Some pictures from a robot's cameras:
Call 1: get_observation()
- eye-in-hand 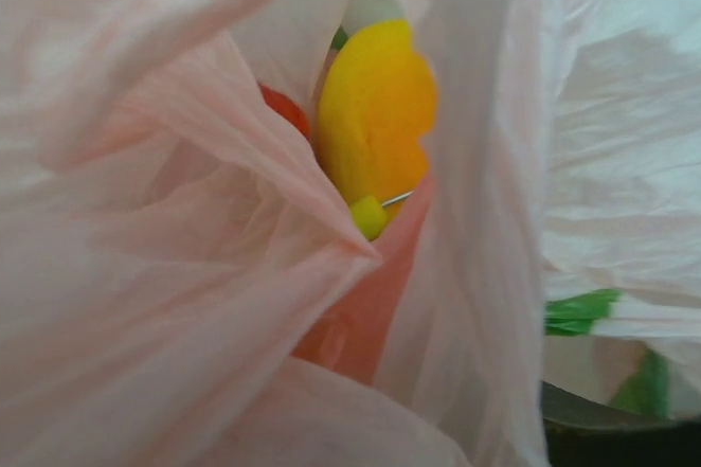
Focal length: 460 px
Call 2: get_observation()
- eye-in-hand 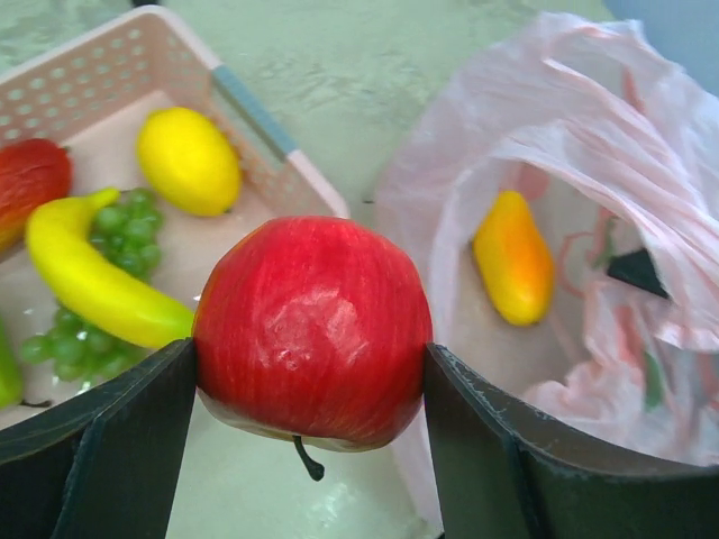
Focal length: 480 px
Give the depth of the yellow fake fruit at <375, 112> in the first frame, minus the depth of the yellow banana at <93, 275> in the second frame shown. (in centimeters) -6.1
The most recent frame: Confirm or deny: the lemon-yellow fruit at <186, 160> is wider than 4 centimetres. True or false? True.
